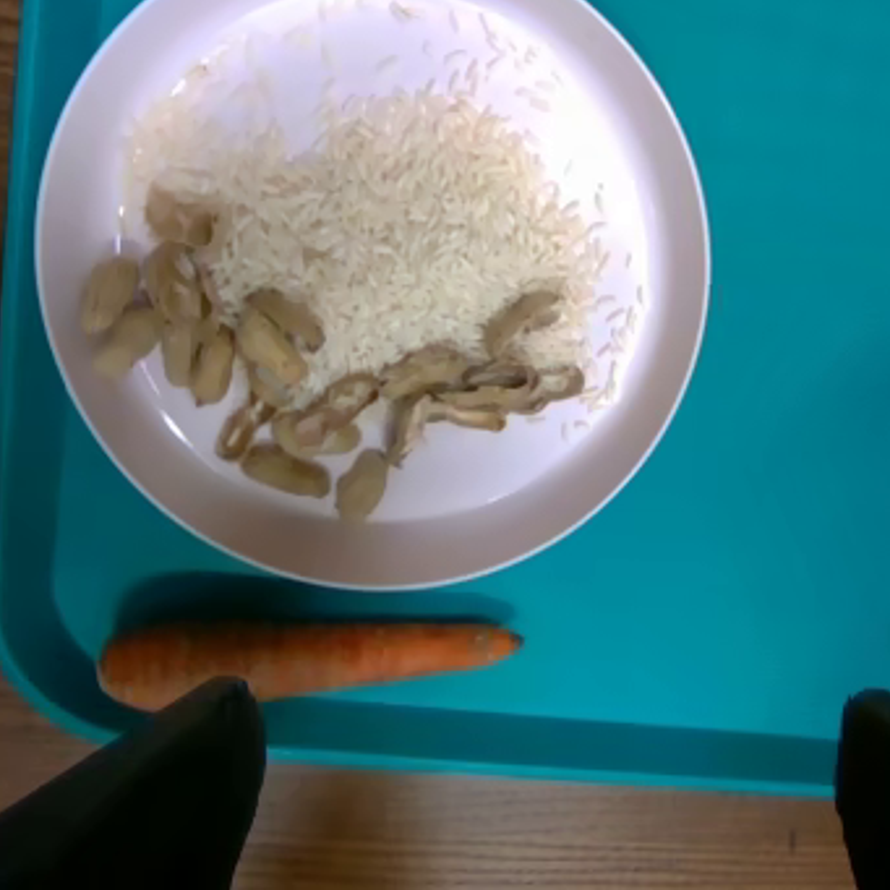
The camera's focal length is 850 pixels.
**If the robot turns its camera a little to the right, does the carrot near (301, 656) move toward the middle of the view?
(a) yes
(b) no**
b

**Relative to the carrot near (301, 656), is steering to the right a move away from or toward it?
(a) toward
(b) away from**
b

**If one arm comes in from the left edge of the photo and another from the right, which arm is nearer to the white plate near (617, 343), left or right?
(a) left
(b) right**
b

